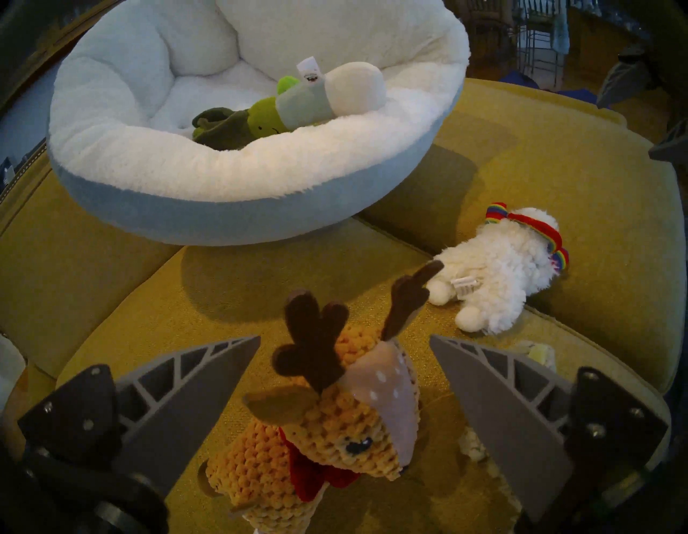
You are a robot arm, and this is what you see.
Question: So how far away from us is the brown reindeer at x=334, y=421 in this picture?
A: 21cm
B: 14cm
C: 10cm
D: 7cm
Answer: C

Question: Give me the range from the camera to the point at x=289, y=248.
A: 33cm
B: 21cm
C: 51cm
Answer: A

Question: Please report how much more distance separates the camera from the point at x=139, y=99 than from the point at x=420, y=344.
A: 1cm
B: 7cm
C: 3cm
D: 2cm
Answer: B

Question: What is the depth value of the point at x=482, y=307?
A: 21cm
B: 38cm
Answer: A

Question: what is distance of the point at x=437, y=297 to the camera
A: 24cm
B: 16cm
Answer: A

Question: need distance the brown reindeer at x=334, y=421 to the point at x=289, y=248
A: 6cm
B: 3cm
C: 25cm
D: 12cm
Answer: C

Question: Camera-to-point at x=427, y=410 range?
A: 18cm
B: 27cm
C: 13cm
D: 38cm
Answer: A

